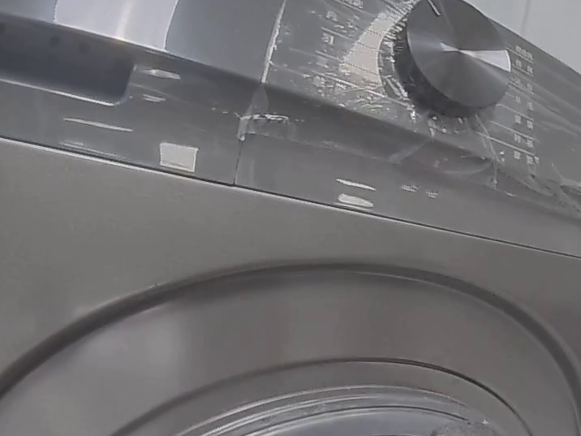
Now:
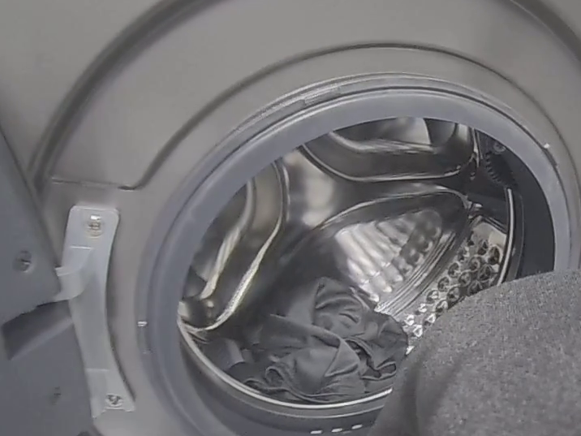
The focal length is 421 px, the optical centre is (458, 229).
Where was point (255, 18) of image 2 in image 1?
[113, 372]
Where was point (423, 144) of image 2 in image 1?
hidden
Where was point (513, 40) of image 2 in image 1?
[428, 324]
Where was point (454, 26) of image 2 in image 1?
[352, 331]
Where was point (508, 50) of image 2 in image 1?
[423, 337]
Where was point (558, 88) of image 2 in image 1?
[491, 355]
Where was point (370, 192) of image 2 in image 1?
hidden
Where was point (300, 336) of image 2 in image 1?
out of view
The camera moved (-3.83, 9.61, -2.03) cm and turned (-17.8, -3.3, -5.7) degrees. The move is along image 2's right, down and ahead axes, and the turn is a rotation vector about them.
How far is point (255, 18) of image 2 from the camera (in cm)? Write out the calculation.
Match in image 1: (113, 372)
Lens distortion: too large to triangulate
Depth ≈ 17.0 cm
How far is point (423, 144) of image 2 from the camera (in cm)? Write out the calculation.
Match in image 1: hidden, so can't triangulate
Depth ≈ 58.3 cm
